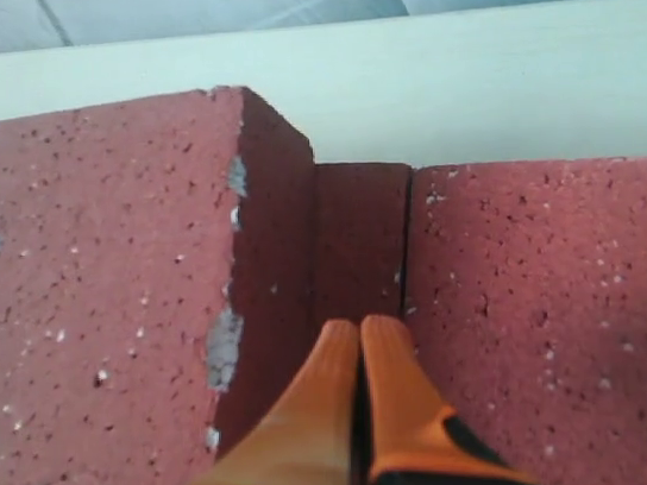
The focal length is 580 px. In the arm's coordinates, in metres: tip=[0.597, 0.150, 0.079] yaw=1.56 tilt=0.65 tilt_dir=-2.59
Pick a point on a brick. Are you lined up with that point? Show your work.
Brick: pixel (112, 246)
Going straight down, the gripper lands at: (430, 349)
Error right in the picture: about -0.072 m
Error up in the picture: about 0.026 m
Picture right, in the arm's axes = (cos(yaw), sin(yaw)) = (cos(1.56), sin(1.56)) = (0.011, 1.000)
Picture up, in the arm's axes = (-sin(yaw), cos(yaw)) = (-1.000, 0.011)
Move = error right * picture right + error up * picture up = -0.072 * (0.011, 1.000) + 0.026 * (-1.000, 0.011) = (-0.027, -0.072) m
New position = tip + move = (0.597, 0.150) + (-0.027, -0.072) = (0.570, 0.078) m
Length of the move = sqrt((-0.027)^2 + (-0.072)^2) = 0.077 m
Lined up (within 0.02 m)? 0.077 >= 0.02, so no
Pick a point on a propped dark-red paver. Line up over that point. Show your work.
Propped dark-red paver: pixel (577, 302)
Going straight down, the gripper lands at: (430, 349)
Error right in the picture: about 0.041 m
Error up in the picture: about 0.013 m
Picture right, in the arm's axes = (cos(yaw), sin(yaw)) = (cos(1.56), sin(1.56)) = (0.011, 1.000)
Picture up, in the arm's axes = (-sin(yaw), cos(yaw)) = (-1.000, 0.011)
Move = error right * picture right + error up * picture up = 0.041 * (0.011, 1.000) + 0.013 * (-1.000, 0.011) = (-0.013, 0.041) m
New position = tip + move = (0.597, 0.150) + (-0.013, 0.041) = (0.584, 0.191) m
Length of the move = sqrt((-0.013)^2 + 0.041^2) = 0.043 m
Lined up before moving (within 0.02 m)? 0.043 >= 0.02, so no
